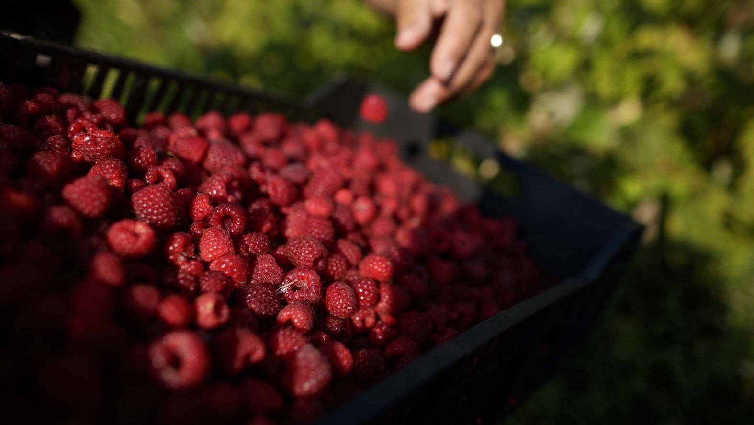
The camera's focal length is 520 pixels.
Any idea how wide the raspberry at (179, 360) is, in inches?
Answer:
0.8 inches
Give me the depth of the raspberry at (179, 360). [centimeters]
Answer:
17.6 centimeters
